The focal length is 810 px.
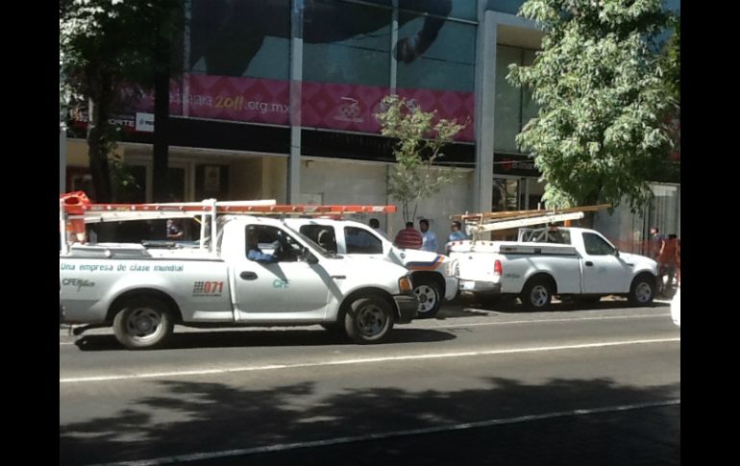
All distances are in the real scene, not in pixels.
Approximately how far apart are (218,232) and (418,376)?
4.37m

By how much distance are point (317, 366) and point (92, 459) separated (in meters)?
4.19

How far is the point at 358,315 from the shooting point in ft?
38.3

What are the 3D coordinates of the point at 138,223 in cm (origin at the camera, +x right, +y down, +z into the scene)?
(-495, -21, 1744)

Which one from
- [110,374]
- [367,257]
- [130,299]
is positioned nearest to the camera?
[110,374]

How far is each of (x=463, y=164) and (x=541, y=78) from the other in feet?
19.2

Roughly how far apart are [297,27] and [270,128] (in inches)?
115

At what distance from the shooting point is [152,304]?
10.9 m

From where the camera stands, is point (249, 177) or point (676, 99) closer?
point (676, 99)

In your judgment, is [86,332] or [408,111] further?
[408,111]

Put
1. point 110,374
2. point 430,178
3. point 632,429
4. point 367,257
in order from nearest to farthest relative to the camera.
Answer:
point 632,429
point 110,374
point 367,257
point 430,178

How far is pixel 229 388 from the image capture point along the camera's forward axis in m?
8.42

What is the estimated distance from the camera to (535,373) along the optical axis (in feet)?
31.2

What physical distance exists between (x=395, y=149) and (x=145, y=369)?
14.3m

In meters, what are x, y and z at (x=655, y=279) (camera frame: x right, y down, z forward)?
(6.68, 1.08, 19.03)

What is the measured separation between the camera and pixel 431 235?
17875mm

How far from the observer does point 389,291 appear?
465 inches

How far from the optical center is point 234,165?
78.8ft

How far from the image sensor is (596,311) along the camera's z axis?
17.5 meters

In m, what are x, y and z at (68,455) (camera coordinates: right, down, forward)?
(-2.19, 1.62, 5.91)

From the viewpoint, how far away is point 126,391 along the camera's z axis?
8.20 m

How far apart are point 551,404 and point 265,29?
54.0 feet

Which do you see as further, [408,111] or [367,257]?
[408,111]
